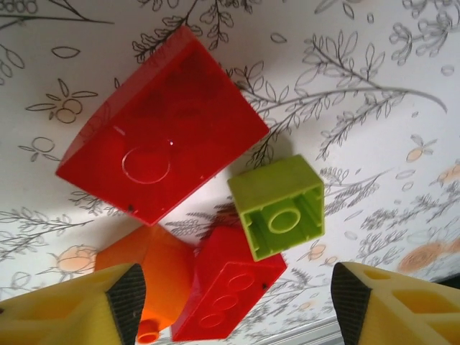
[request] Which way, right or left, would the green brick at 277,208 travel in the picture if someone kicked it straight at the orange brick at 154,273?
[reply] left
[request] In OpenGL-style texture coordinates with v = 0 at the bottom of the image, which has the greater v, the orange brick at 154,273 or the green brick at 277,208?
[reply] the green brick
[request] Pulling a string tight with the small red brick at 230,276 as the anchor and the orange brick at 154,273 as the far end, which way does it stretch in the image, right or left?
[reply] left
